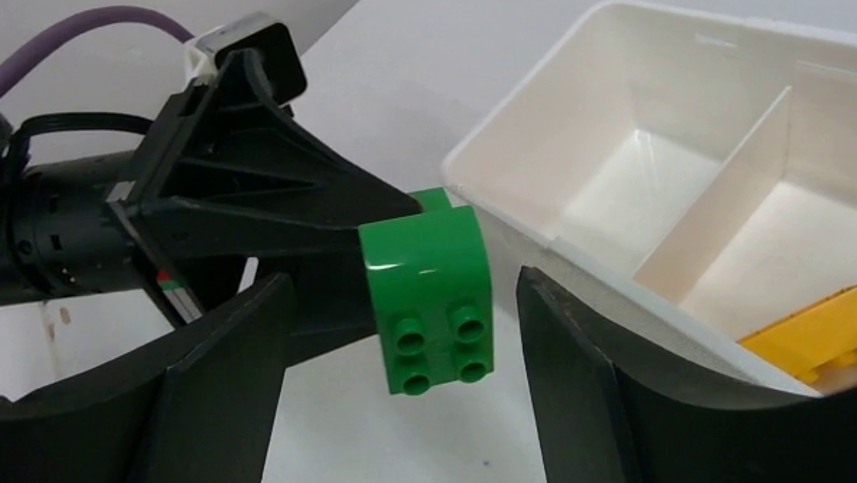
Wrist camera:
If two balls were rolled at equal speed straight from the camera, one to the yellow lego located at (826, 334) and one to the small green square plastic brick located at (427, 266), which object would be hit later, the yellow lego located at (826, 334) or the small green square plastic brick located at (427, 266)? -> the yellow lego
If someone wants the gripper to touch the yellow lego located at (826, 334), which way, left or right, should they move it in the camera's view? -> right
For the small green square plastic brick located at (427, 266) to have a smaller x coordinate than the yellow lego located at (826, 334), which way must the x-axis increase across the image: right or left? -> right
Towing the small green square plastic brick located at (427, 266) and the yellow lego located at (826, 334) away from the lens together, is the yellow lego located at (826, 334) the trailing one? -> no
